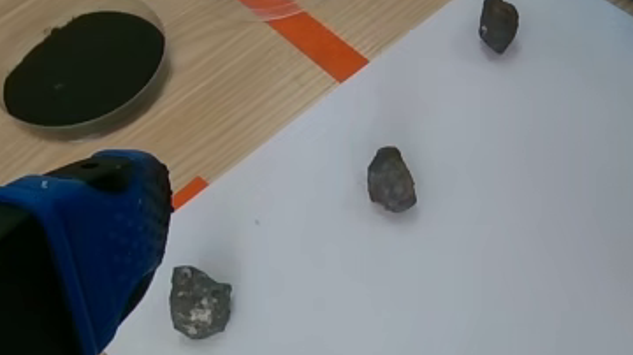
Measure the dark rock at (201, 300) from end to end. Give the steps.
Real size: about 2.7 cm
Opposite edges: (201, 271), (201, 338)
Apparent size = 338 - 271 = 67 px
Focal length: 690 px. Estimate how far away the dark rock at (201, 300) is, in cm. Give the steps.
Depth = focal length * real size / apparent size = 690 * 2.7 / 67 = 27.8 cm
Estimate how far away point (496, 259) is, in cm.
29.4
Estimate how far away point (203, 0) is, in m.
0.38
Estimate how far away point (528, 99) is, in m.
0.34
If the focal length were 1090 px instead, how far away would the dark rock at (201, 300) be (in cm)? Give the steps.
Depth = focal length * real size / apparent size = 1090 * 2.7 / 67 = 43.9 cm
